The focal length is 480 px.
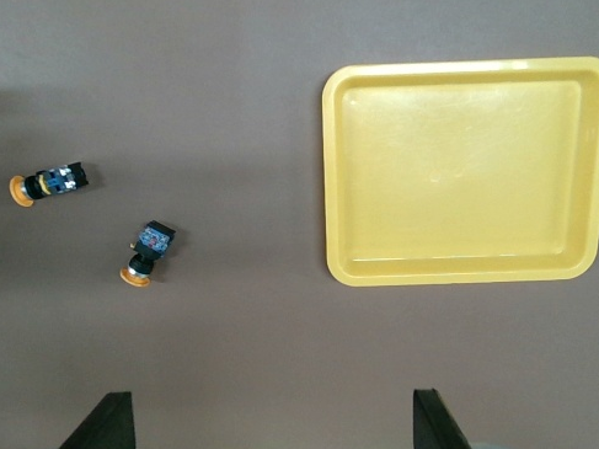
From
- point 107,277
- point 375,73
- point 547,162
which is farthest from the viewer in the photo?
point 107,277

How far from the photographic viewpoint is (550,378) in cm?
65.5

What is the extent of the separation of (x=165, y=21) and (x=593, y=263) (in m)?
0.61

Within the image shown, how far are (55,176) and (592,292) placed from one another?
696 mm

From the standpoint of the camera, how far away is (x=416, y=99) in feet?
1.86

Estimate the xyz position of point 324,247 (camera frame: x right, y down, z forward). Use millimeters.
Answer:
(32, 30, 616)

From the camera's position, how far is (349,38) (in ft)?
1.81

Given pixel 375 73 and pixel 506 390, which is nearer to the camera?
pixel 375 73

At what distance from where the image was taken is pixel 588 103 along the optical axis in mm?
559

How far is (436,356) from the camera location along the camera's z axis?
0.65m

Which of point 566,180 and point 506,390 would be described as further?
point 506,390

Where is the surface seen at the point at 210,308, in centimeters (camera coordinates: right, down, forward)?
(-11.9, 11.3, 64.2)

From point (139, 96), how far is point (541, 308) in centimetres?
58.4

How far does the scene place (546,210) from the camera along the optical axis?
1.960ft

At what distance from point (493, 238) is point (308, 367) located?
0.30 m

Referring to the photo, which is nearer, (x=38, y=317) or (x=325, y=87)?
(x=325, y=87)

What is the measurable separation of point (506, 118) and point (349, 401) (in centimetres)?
43.1

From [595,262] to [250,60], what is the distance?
50.9 centimetres

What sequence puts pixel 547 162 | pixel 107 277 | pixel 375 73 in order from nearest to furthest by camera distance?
pixel 375 73 → pixel 547 162 → pixel 107 277

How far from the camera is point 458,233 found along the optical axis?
0.61m

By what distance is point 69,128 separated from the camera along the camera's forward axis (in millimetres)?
587

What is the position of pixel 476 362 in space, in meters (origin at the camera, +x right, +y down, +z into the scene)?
(0.245, 0.190, 0.651)

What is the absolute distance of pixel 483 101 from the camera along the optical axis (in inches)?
22.30
